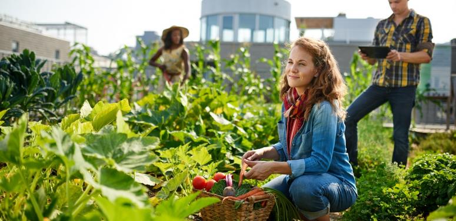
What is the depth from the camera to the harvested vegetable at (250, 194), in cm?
207.2
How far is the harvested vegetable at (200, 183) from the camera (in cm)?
226.6
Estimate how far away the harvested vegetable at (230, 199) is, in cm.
199.5
